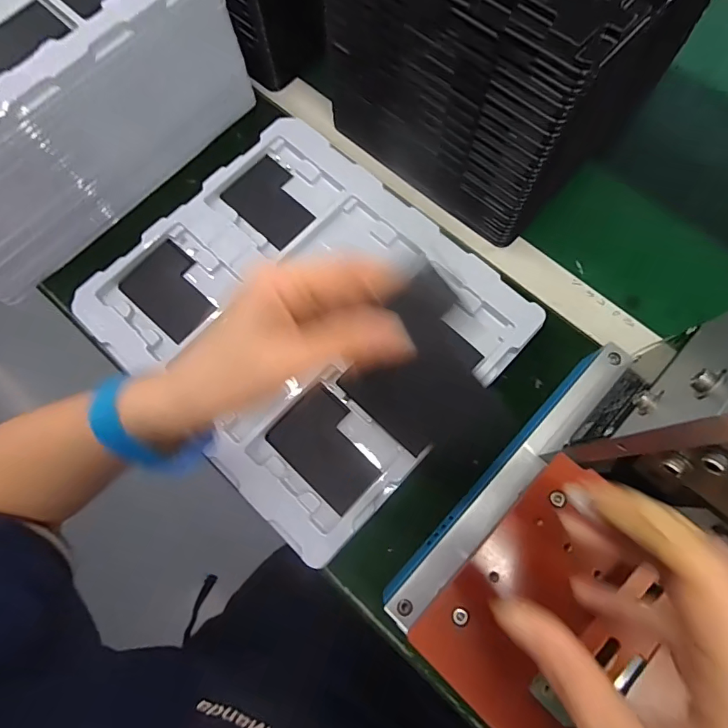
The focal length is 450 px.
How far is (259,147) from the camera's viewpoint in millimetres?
435

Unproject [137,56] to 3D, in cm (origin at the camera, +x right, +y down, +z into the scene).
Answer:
(-18.0, -24.4, 35.8)

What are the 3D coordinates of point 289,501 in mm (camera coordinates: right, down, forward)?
(-58, 107, 352)

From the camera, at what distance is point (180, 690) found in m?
0.241

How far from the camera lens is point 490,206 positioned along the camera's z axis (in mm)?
383

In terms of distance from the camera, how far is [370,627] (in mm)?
333

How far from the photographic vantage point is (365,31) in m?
0.343

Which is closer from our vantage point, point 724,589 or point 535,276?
point 724,589

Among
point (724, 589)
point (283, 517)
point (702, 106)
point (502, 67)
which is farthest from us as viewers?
point (702, 106)

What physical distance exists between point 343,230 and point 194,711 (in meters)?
0.360

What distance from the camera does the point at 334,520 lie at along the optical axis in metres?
0.348

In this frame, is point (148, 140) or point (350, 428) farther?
point (148, 140)

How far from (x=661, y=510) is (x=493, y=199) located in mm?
290

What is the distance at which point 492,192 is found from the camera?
37.1cm

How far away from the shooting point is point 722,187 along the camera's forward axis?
1.414 ft

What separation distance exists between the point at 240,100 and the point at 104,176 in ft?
0.509

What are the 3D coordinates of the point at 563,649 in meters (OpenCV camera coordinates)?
(0.071, 0.101, 0.160)

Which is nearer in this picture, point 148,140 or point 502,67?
point 502,67

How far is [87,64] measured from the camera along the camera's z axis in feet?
1.097

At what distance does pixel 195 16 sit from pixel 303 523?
0.417 meters

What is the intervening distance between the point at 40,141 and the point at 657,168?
0.547 meters

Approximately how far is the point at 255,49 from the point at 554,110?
1.019ft

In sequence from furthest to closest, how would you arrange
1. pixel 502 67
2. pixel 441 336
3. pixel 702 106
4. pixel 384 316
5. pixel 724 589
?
pixel 702 106, pixel 441 336, pixel 502 67, pixel 384 316, pixel 724 589
